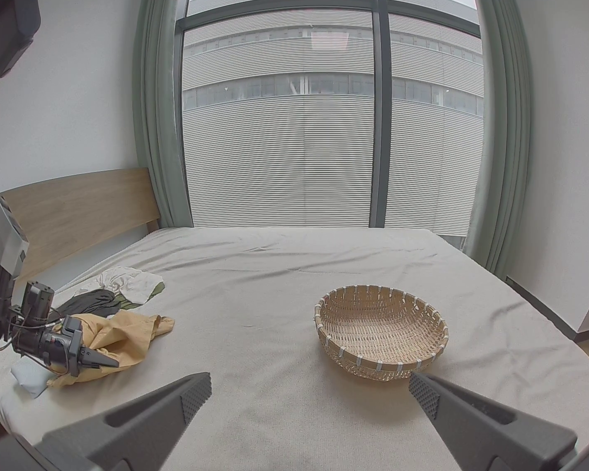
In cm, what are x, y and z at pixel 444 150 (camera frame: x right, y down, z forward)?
(97.4, -59.1, 119.9)

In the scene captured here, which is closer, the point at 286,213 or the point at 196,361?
the point at 196,361

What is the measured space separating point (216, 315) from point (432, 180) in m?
1.468

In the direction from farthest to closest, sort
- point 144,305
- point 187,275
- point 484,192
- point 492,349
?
1. point 484,192
2. point 187,275
3. point 144,305
4. point 492,349

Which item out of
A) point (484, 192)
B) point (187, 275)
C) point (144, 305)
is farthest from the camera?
point (484, 192)

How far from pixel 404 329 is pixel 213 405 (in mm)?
435

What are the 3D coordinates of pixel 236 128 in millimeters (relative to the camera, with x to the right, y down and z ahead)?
(-404, -746, 1422)

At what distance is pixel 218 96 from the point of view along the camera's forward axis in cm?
137.7

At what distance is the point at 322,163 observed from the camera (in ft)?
4.693

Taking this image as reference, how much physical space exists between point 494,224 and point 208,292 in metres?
1.742

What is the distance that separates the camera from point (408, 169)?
1.276 meters

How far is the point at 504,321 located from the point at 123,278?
1.228 metres

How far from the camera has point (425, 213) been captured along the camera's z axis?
52.41 inches

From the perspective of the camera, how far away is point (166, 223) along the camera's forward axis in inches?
60.11

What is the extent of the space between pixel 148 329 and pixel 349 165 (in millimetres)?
1410

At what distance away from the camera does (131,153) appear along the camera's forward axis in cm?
133.4

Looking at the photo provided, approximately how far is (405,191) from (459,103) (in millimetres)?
734

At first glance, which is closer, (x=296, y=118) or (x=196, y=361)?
(x=196, y=361)

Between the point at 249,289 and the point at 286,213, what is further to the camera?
the point at 286,213

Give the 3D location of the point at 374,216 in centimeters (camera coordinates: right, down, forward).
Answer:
(53.9, -13.5, 140.6)

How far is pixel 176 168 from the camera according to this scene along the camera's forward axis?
1.400 metres

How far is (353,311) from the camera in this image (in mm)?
502

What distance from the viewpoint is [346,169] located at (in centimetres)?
142.7
